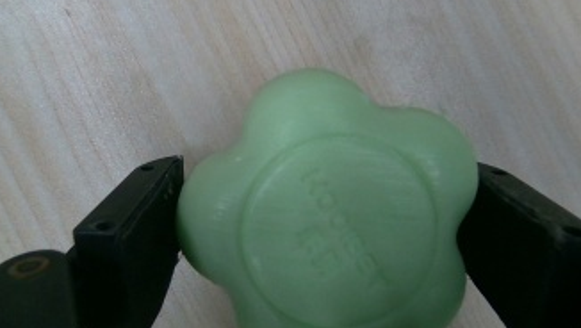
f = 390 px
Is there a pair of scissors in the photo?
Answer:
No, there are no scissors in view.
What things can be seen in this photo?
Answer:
A green flower-shaped soap and black gripper fingers
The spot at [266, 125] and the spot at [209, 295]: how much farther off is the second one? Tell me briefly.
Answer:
0.044 metres, approximately.
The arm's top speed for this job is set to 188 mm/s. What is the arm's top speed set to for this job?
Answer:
188 mm/s
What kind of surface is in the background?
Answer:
A light wood-grain surface
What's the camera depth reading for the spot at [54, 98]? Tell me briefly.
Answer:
I'd say 0.103 metres.
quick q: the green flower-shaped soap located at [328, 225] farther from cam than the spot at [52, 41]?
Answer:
nope
